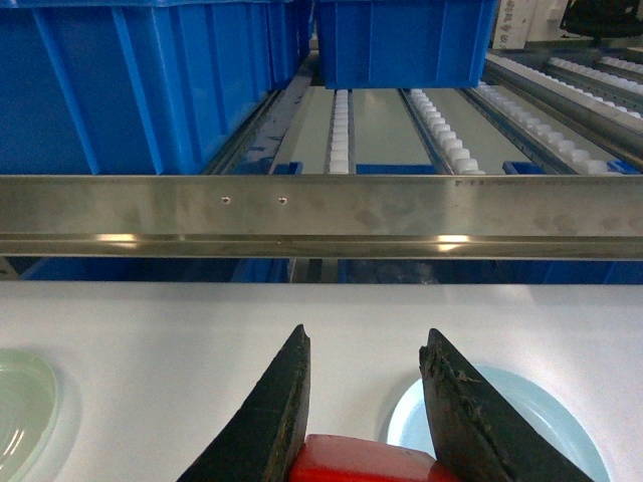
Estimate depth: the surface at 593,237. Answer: It's 41.3 cm away.
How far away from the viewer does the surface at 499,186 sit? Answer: It's 37.8 cm away.
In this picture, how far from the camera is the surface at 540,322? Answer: It's roughly 46.7 cm from the lens.
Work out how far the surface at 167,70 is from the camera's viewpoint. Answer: 35.0 cm from the camera.
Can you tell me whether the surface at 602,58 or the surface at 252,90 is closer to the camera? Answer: Pretty sure it's the surface at 252,90.
